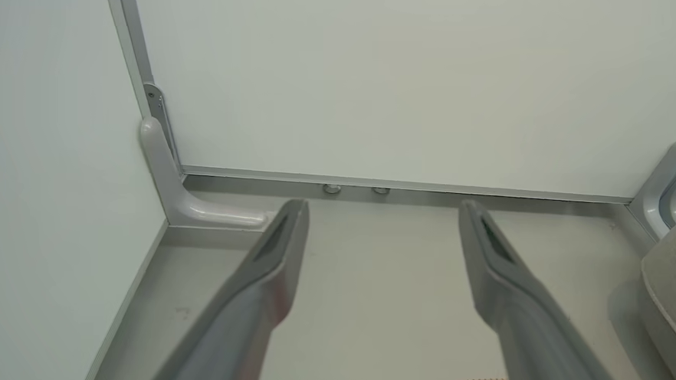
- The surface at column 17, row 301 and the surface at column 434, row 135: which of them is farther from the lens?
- the surface at column 434, row 135
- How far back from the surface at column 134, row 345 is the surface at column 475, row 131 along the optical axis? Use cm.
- about 10.5 cm
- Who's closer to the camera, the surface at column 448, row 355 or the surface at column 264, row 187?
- the surface at column 448, row 355
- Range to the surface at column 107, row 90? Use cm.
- about 42.1 cm
